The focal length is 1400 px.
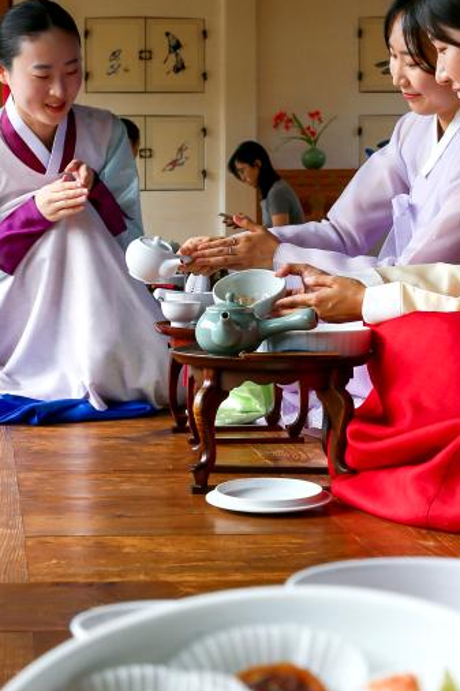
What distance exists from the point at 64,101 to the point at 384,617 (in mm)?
4196

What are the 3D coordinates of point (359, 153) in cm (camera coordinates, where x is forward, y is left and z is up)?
(1227, -113, 166)

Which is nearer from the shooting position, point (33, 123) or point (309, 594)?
point (309, 594)

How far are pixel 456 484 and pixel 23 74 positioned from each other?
8.33 ft

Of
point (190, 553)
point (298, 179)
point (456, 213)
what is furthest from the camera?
point (298, 179)

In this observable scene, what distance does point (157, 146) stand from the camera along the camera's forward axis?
40.2 feet

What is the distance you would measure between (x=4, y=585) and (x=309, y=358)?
3.24 ft

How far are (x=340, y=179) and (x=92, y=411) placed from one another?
7721mm

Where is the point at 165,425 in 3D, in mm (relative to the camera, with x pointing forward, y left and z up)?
(4398, 201, -250)

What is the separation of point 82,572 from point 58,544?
0.81ft

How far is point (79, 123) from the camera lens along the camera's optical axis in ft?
16.2

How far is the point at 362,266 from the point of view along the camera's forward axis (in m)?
3.90

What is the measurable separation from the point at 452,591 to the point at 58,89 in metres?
4.00

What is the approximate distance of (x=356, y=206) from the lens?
4371 mm

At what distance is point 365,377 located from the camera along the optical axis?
3648mm

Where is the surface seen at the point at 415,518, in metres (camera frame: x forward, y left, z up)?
(2.72, -0.36, -0.34)

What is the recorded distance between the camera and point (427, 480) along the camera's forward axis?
8.90 ft

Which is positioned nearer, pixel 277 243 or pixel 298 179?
pixel 277 243

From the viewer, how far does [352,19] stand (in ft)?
39.9

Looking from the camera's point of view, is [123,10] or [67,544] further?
[123,10]

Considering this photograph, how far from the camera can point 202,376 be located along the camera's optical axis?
319 cm

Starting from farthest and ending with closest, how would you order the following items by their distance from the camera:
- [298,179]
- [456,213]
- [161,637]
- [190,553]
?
[298,179], [456,213], [190,553], [161,637]

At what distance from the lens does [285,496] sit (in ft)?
9.67
